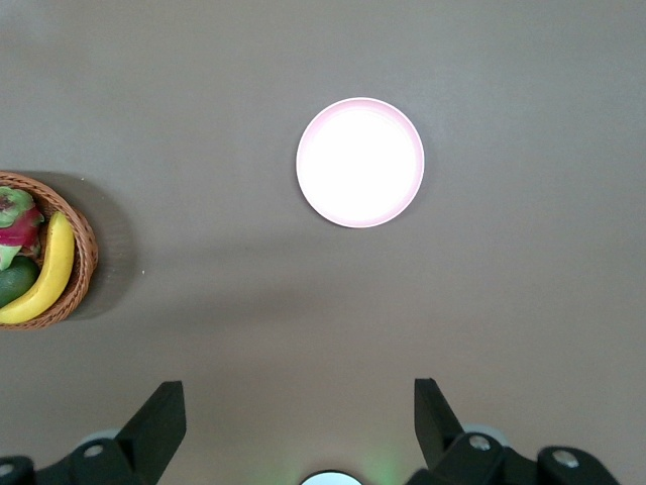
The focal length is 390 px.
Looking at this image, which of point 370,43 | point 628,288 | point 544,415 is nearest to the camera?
point 370,43

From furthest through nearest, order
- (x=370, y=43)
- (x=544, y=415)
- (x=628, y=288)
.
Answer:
(x=544, y=415)
(x=628, y=288)
(x=370, y=43)

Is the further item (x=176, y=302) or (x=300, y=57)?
(x=176, y=302)

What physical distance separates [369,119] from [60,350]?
0.656 m

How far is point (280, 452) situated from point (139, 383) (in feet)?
0.910

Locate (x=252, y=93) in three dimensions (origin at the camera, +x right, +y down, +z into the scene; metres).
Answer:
(-0.112, -0.231, 0.598)

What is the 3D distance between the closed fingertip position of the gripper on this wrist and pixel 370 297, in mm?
491

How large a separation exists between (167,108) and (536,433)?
0.826 m

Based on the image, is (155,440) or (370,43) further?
(370,43)

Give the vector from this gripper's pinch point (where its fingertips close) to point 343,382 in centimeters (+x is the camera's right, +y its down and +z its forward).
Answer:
(4.2, 17.9, 50.9)

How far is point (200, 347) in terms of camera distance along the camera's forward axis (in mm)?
669

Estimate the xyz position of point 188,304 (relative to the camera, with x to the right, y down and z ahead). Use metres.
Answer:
(-0.232, 0.102, 0.657)

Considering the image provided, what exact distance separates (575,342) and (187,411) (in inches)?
26.78

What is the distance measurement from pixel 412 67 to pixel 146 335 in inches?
24.22

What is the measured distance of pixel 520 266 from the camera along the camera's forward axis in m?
0.631

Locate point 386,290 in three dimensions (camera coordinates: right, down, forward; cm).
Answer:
(9.9, 7.6, 64.4)

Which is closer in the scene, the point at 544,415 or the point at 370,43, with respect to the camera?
the point at 370,43

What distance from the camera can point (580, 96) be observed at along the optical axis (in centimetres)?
58.6

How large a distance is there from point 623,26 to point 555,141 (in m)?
0.182

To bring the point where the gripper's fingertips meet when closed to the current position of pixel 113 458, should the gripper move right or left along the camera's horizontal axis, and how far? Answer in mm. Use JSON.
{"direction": "left", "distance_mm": 44}

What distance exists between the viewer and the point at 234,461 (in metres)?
0.703

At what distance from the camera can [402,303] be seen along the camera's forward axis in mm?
647

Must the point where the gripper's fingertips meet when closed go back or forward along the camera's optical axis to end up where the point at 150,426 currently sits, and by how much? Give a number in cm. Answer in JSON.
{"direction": "back", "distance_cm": 4.4}

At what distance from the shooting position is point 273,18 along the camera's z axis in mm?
579

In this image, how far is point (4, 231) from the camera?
0.527m

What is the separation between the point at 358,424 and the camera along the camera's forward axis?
68.5 centimetres

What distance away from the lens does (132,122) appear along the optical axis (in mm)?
610
